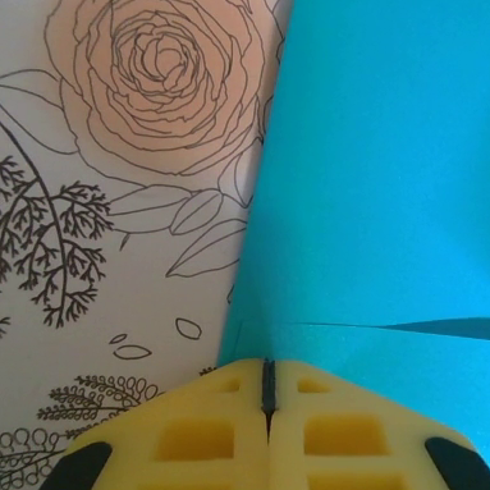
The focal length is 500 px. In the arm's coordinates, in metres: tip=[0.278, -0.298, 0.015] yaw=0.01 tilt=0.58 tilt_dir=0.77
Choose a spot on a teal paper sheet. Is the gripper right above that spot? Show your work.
Teal paper sheet: pixel (425, 256)
Where the gripper would land: (263, 382)
Offset right in the picture ≈ 0.038 m
Offset up in the picture ≈ 0.021 m
Picture right, in the arm's axes = (cos(yaw), sin(yaw)) = (cos(0.01), sin(0.01)) = (1.000, 0.010)
Picture up, in the arm's axes = (-sin(yaw), cos(yaw)) = (-0.010, 1.000)
Move = offset right × picture right + offset up × picture up = 0.038 × (1.000, 0.010) + 0.021 × (-0.010, 1.000) = (0.038, 0.021) m
Goal = tip + move = (0.278, -0.298) + (0.038, 0.021) = (0.316, -0.277) m
Length of the move = √(0.038² + 0.021²) = 0.043 m
Lined up (within 0.02 m)? 0.043 ≥ 0.02, so no
